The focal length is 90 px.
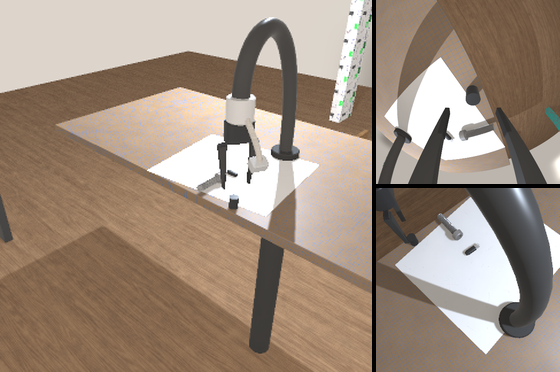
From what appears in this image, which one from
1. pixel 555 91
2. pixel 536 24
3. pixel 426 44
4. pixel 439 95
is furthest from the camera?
pixel 555 91

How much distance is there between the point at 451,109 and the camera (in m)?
0.19

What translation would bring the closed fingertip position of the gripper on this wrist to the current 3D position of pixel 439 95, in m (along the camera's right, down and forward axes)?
(-0.067, -0.018, 0.065)

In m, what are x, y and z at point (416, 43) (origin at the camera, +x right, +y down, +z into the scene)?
(-0.097, -0.092, 0.124)

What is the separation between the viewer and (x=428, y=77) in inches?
6.19

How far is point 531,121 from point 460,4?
101.68 inches

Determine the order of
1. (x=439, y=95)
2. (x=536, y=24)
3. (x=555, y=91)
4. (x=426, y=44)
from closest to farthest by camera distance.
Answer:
1. (x=426, y=44)
2. (x=439, y=95)
3. (x=536, y=24)
4. (x=555, y=91)

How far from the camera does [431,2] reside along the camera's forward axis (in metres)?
0.09

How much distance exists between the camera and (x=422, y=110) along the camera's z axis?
0.20 m

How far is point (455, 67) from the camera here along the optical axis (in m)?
0.15

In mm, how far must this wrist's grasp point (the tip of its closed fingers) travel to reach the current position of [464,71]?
76

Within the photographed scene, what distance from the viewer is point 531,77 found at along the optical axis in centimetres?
111.2

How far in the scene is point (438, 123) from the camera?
82 millimetres

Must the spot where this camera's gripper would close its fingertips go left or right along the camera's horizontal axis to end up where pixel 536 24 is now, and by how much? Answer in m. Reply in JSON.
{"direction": "right", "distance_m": 1.011}

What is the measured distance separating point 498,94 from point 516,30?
3.252 ft

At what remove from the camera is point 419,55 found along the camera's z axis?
136mm

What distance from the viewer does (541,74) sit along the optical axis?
107.5cm

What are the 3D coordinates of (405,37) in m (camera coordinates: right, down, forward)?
(-0.125, -0.108, 0.115)

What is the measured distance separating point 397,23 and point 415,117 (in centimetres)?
25.0

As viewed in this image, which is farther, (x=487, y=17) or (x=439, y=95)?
(x=487, y=17)

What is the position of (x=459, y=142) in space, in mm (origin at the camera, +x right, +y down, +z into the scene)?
(-30, 180, 267)

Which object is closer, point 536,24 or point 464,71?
point 464,71

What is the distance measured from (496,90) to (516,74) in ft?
1.25

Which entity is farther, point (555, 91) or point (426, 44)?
point (555, 91)

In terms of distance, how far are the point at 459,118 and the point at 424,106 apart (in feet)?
0.30

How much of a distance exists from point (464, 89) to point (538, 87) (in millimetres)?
1649
